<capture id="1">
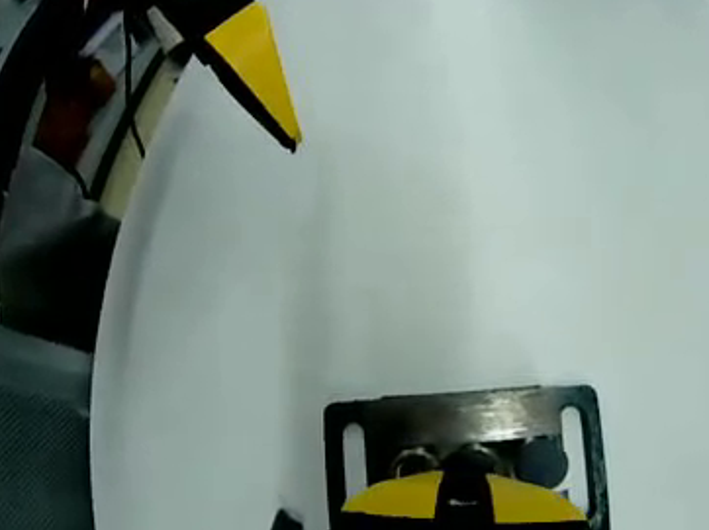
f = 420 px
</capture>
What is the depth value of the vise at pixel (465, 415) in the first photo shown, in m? Its depth is about 0.15 meters.
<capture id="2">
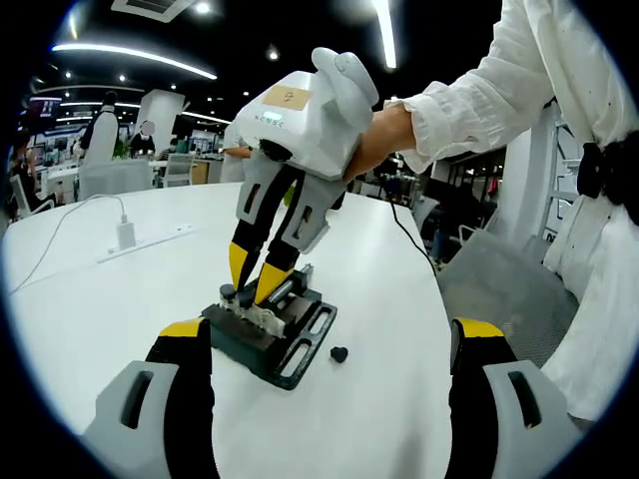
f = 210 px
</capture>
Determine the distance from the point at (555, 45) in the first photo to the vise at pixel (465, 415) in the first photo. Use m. About 0.30 meters.
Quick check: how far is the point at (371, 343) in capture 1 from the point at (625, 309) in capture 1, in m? Straight line: 0.14 meters.
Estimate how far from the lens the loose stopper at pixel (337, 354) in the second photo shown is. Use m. 0.20 meters or so.
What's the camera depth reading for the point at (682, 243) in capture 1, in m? Close to 0.20 meters.
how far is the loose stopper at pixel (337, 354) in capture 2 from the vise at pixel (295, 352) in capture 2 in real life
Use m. Roughly 0.05 meters in a straight line.
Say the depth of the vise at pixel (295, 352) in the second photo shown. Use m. It's roughly 0.20 meters from the lens.
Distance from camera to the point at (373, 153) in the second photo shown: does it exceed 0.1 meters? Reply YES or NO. YES.
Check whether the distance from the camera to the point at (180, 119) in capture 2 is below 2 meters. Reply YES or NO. NO.
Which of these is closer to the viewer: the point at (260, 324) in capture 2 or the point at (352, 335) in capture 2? The point at (260, 324) in capture 2 is in front.
